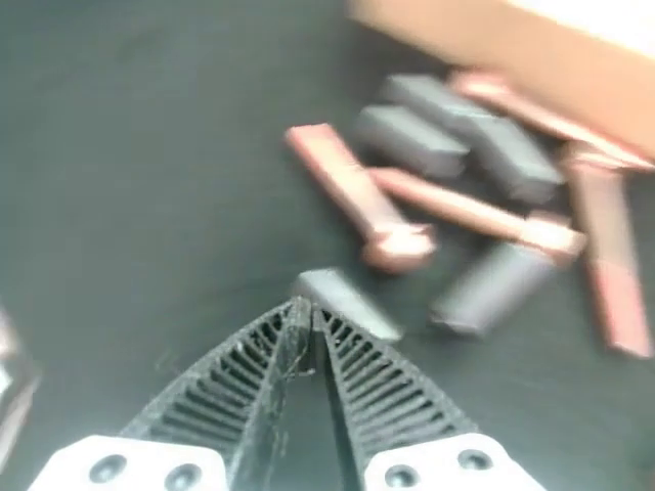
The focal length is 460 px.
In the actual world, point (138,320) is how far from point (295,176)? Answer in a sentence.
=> The real-world distance between point (138,320) and point (295,176) is approximately 8cm.
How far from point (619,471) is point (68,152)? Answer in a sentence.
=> The distance of point (68,152) from point (619,471) is about 24cm.
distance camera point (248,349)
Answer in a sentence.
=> The distance from the camera to point (248,349) comes out to 11cm.
